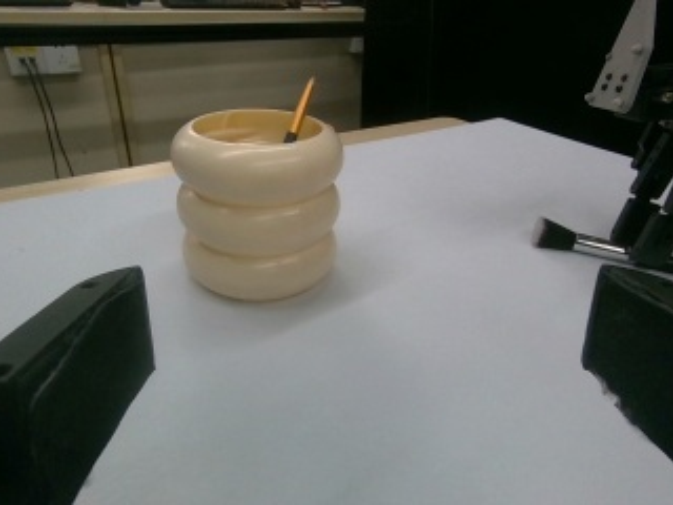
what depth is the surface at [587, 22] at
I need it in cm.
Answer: 105.6 cm or so.
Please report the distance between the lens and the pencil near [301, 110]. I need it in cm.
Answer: Roughly 28.9 cm from the viewpoint.
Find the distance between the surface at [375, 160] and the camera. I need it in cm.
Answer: The depth is 51.7 cm.
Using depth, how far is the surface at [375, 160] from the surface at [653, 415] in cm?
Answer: I'd say 46.0 cm.
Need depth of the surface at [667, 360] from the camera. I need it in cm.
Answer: Approximately 7.3 cm.
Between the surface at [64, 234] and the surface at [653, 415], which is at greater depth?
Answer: It's the surface at [64, 234].
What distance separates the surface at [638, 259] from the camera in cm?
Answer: It's about 33.5 cm away.
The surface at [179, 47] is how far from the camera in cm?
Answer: 142.4 cm, roughly.
